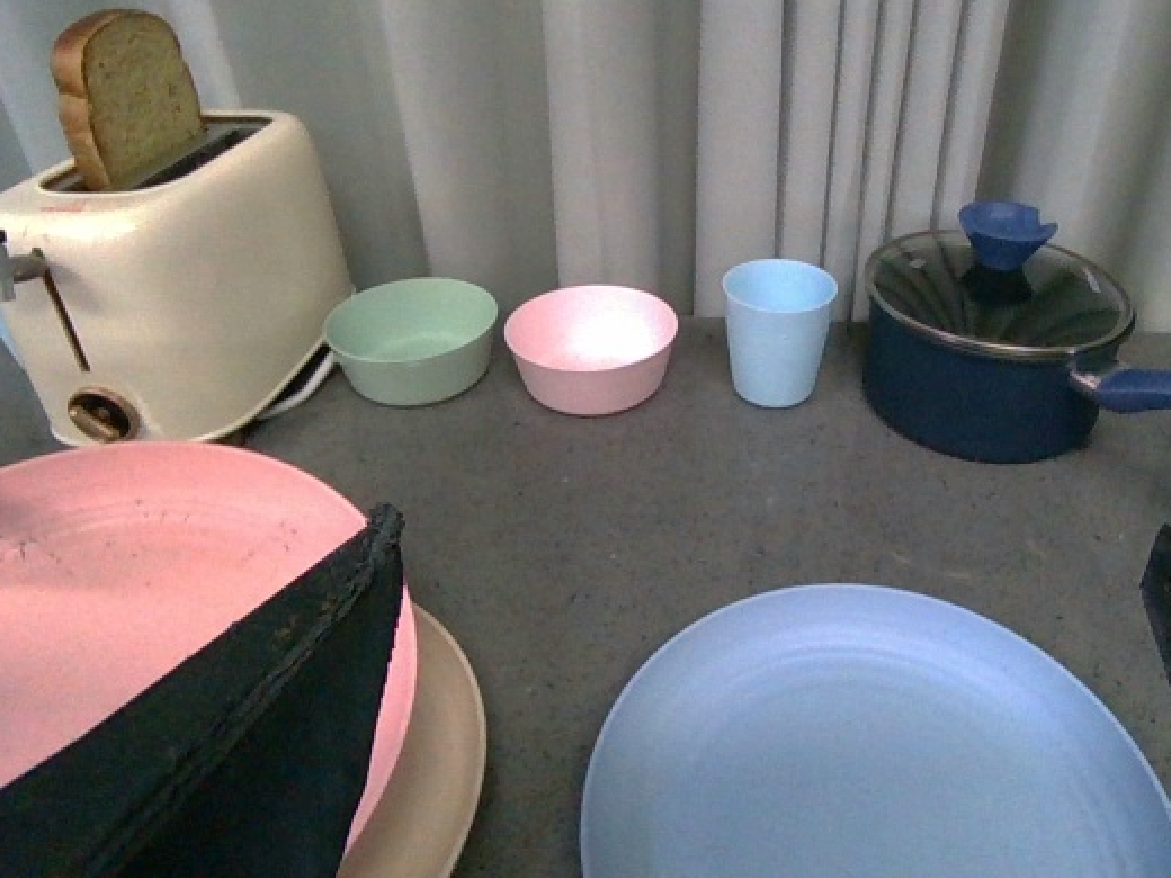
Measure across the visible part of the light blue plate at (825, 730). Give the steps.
True size ≈ 21.1 cm
Edges: (602, 731), (1124, 731)
Size in pixels = 1124 - 602 = 522 px
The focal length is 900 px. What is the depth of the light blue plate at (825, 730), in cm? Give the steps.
Distance = focal length * true size / size in pixels = 900 * 21.1 / 522 = 36.4 cm
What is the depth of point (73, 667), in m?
0.38
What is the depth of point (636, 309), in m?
0.65
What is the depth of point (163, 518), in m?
0.41
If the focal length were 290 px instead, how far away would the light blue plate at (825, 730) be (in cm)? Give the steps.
Distance = focal length * true size / size in pixels = 290 * 21.1 / 522 = 11.7 cm
